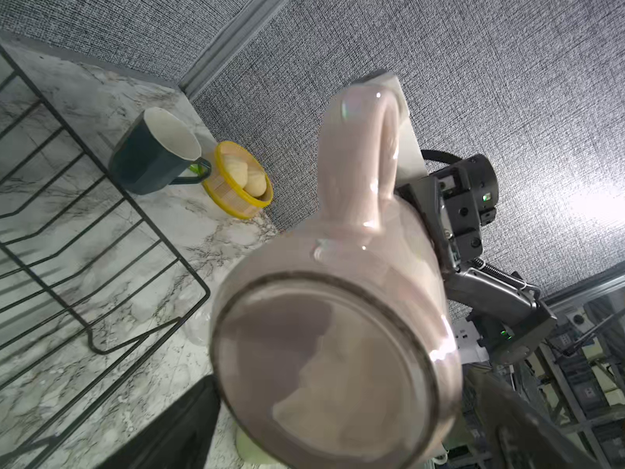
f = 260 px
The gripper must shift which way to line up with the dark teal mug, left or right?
left
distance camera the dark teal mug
34.9 centimetres
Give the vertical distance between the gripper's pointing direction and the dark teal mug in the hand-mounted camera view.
up 3.1 centimetres
